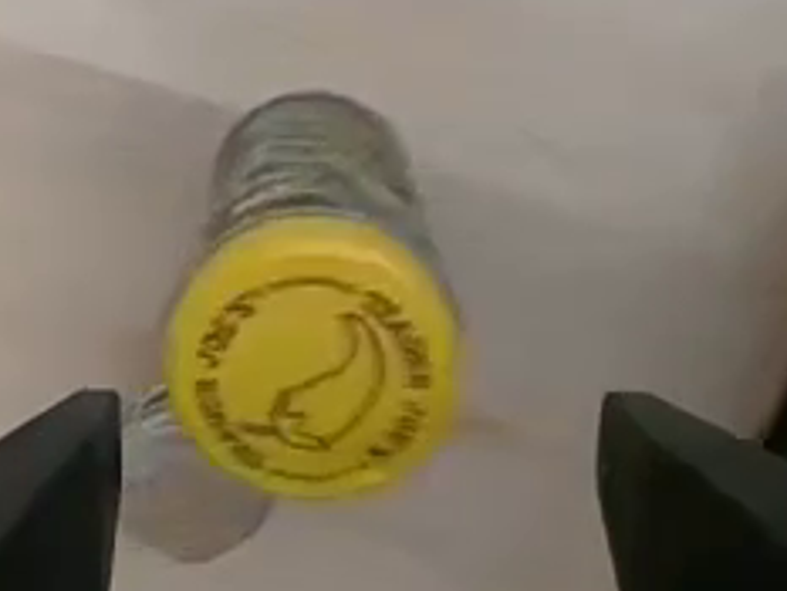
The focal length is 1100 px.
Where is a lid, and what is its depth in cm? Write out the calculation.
Location: (312, 325)
Edges: (167, 356), (457, 356)
Size in the image = 457 - 167 = 290 px
Actual size ~ 4.6 cm
Depth = focal length * actual size / size in the image = 1100 * 4.6 / 290 = 17.4 cm
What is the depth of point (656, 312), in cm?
28.2
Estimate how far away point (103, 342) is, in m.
0.29
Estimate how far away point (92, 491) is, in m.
0.09
